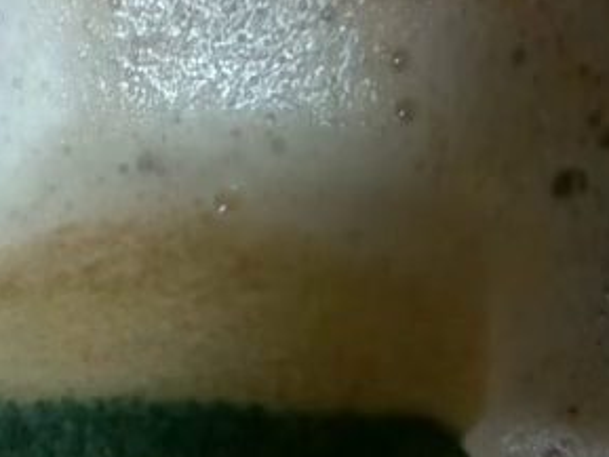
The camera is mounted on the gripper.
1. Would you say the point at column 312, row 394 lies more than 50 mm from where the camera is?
yep
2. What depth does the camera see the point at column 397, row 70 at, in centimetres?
I'd estimate 6.5 cm.
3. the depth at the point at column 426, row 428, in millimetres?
It's about 77 mm away.
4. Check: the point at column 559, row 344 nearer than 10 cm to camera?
yep
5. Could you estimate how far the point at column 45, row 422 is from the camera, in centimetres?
7.1 cm from the camera.
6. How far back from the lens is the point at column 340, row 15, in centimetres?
The depth is 6.3 cm.
